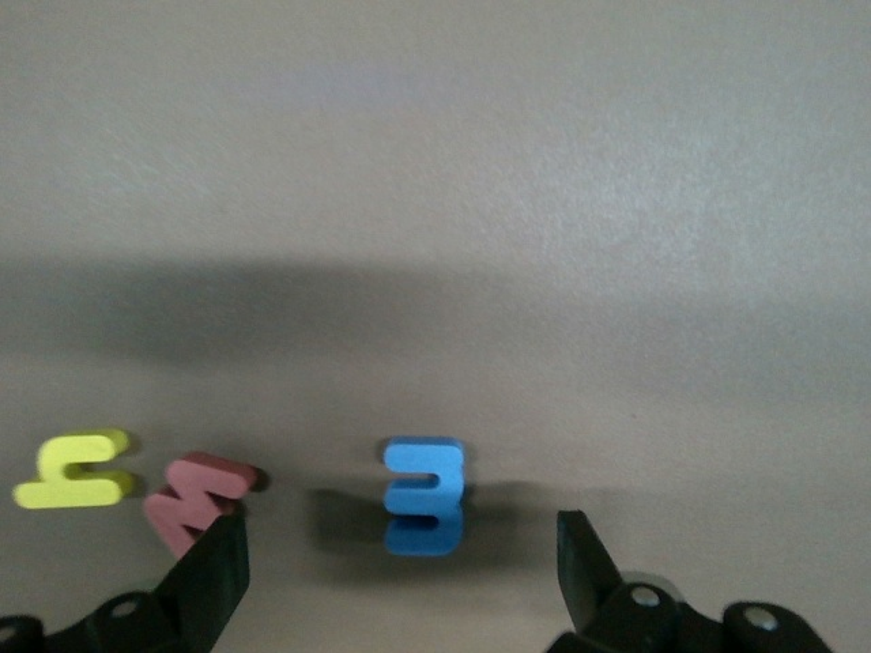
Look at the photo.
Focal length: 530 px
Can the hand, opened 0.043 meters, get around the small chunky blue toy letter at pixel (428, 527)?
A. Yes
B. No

A. Yes

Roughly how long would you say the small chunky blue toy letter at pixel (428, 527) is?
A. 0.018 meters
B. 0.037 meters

B. 0.037 meters

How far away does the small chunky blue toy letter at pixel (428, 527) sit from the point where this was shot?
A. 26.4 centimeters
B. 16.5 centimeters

B. 16.5 centimeters

